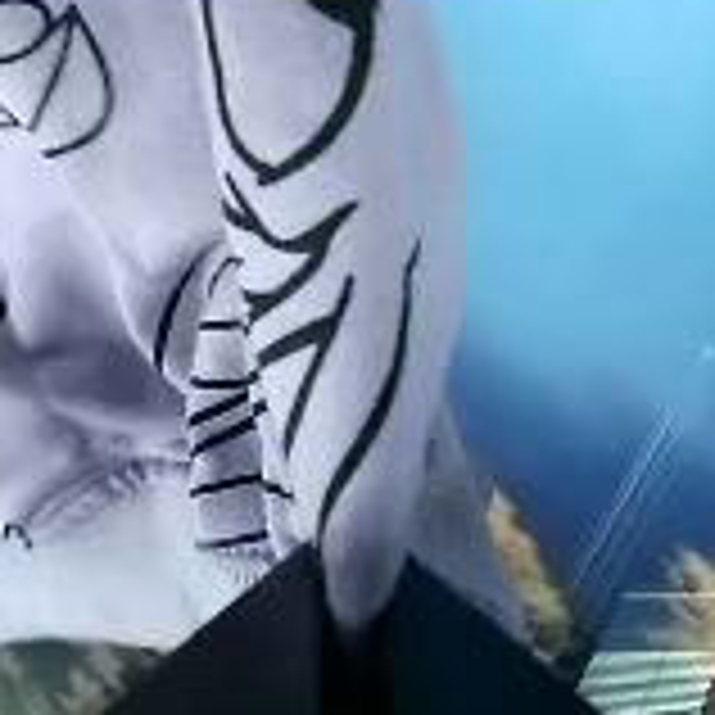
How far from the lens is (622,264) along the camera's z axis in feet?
0.584

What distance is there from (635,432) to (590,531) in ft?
0.088

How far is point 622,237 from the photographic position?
17.6cm

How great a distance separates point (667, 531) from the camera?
200 mm

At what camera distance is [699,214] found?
0.166m

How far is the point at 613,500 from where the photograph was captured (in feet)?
0.663

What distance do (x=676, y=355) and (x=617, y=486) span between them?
3.2 centimetres

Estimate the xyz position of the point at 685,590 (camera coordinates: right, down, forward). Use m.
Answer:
(0.065, 0.046, 0.204)

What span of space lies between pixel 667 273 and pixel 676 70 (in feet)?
0.109

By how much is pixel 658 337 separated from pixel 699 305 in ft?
0.034

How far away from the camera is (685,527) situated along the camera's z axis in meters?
0.197

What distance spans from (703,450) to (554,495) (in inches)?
1.27

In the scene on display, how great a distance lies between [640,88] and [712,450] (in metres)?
0.066

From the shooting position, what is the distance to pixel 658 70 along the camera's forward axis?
159 mm

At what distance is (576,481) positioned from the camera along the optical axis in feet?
0.669

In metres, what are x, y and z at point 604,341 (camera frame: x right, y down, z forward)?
(0.044, -0.003, 0.186)

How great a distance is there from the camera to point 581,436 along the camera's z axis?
0.652ft

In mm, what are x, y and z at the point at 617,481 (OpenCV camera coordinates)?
(50, 24, 200)
